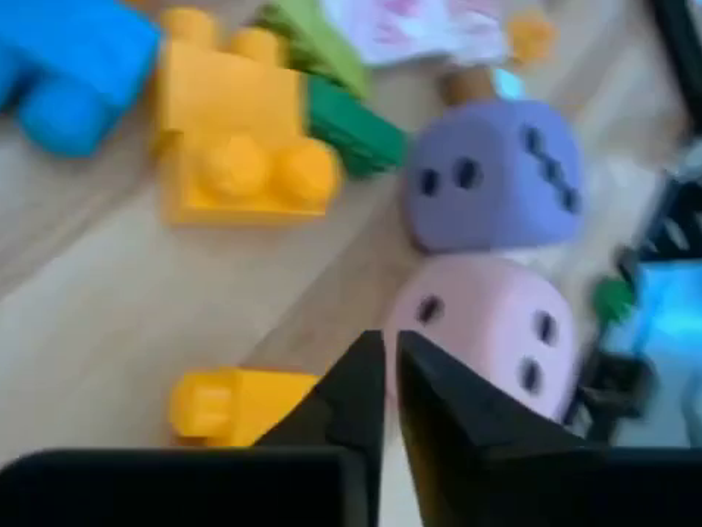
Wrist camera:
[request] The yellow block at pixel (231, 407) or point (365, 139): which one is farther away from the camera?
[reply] Point (365, 139).
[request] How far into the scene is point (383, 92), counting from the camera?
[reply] 296 millimetres.
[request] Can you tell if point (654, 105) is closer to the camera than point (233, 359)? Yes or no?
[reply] No.
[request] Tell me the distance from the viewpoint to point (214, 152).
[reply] 173 millimetres.
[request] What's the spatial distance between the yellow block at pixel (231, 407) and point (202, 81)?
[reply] 133 millimetres.
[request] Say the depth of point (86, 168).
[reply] 196 millimetres.
